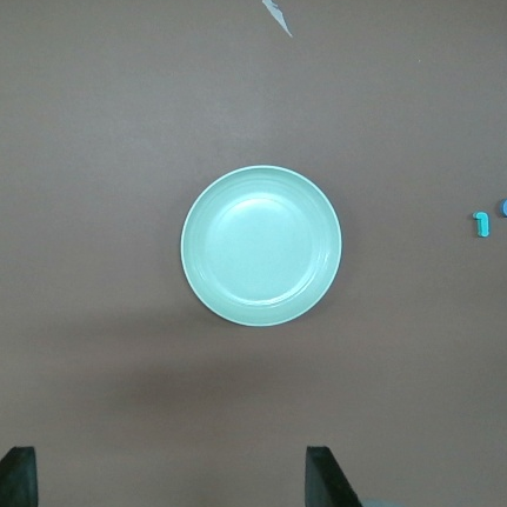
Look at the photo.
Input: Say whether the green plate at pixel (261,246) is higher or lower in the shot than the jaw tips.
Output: higher
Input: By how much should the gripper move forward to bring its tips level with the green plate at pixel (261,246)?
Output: 42.2 cm
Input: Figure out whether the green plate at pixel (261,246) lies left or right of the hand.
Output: right
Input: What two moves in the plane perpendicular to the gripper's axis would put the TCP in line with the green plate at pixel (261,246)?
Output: right 8.6 cm, then up 7.3 cm
